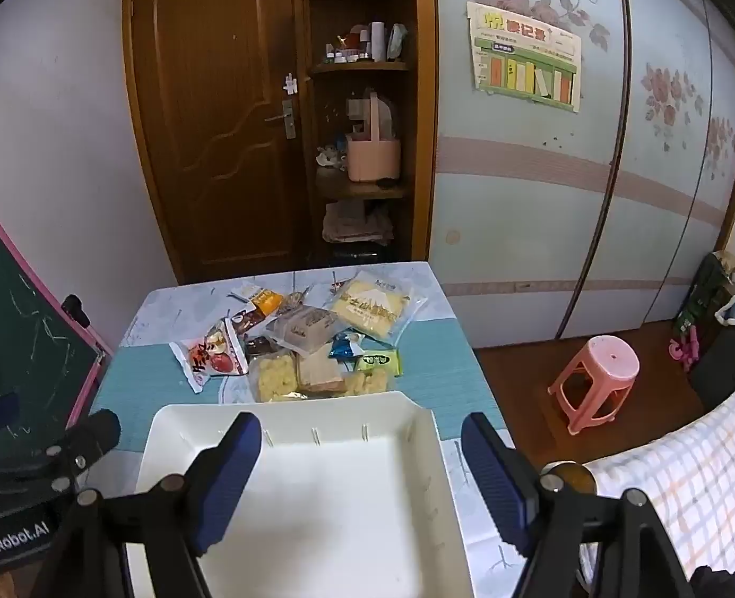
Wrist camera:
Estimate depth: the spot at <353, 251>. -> roughly 133.6cm
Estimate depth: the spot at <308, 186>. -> roughly 152.4cm
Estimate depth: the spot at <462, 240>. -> roughly 107.9cm
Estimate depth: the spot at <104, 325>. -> roughly 103.4cm
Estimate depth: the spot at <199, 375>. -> roughly 44.0cm
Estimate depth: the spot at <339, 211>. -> roughly 144.9cm
